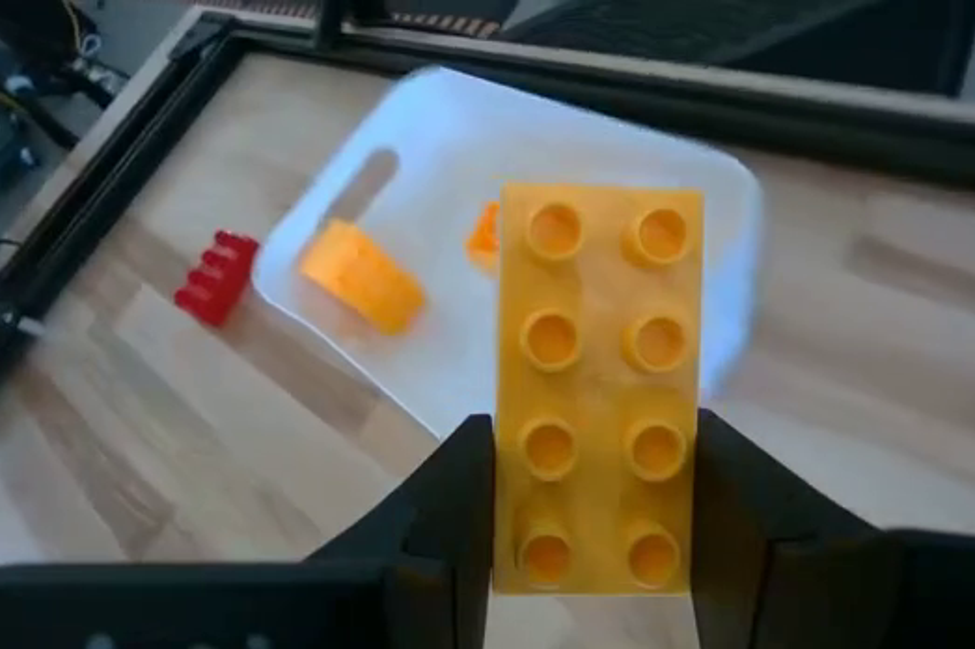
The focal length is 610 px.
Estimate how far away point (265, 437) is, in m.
0.344
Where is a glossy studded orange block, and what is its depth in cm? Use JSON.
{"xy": [601, 243], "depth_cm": 9.0}
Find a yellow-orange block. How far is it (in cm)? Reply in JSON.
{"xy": [353, 269], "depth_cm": 29.0}
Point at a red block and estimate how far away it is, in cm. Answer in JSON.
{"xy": [215, 282], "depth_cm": 40.1}
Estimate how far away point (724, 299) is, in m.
0.215
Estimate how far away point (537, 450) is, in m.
0.091
